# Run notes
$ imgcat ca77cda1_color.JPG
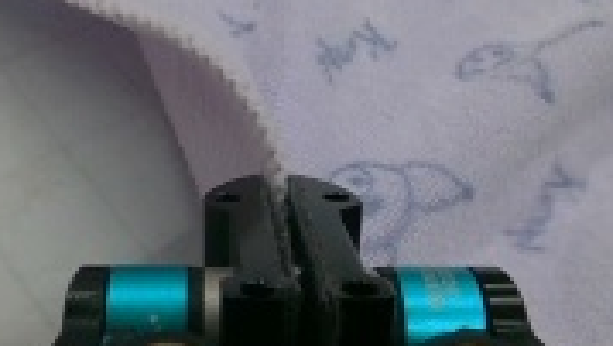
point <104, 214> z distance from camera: 0.122 m.
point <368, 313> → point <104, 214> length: 0.060 m.
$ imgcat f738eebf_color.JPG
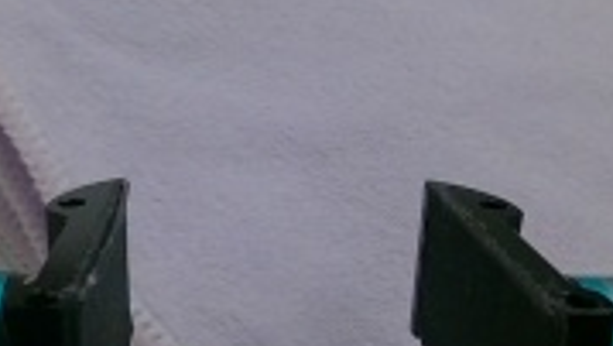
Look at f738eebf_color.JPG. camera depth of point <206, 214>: 0.162 m.
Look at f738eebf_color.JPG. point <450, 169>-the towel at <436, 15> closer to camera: Point <450, 169>.
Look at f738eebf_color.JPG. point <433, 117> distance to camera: 0.211 m.
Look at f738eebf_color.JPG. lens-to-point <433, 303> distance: 0.106 m.
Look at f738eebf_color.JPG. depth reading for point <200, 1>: 0.211 m.
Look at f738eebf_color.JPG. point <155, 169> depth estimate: 0.165 m.
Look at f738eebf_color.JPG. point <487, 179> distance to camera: 0.200 m.
